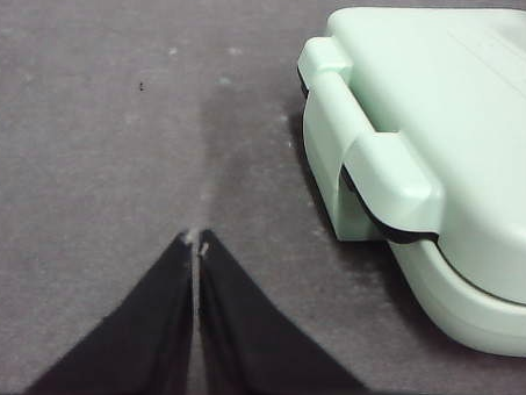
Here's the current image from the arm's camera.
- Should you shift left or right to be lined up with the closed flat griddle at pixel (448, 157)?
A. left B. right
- B.
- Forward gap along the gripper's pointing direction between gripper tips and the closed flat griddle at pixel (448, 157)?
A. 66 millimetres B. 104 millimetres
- B.
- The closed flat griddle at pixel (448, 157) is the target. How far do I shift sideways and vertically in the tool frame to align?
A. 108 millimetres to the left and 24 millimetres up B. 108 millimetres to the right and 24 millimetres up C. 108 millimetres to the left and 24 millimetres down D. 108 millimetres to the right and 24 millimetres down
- D.
